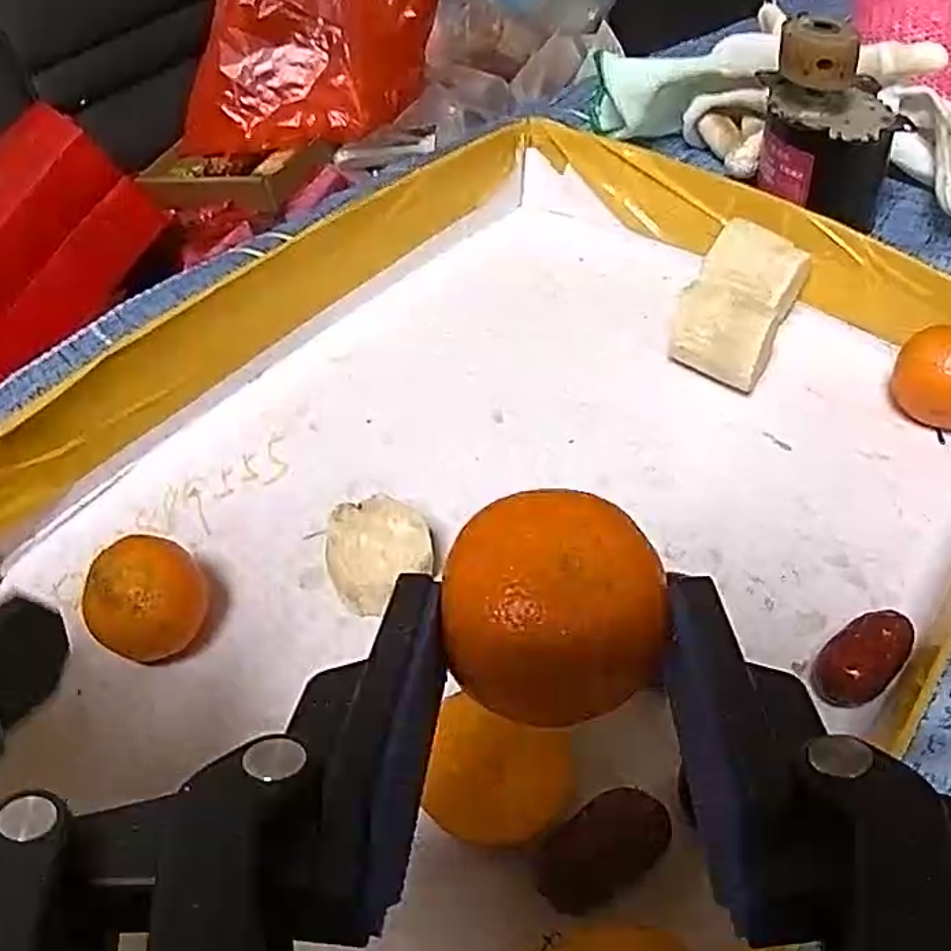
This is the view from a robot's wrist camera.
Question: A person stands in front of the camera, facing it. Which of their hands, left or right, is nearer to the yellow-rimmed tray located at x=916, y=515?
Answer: left

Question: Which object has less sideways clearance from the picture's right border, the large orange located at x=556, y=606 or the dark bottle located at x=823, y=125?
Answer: the dark bottle

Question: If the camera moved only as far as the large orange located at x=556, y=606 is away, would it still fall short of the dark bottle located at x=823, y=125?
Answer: yes

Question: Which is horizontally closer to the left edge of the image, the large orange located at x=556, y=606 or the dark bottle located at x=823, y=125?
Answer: the large orange

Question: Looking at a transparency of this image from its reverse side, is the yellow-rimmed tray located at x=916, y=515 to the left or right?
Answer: left

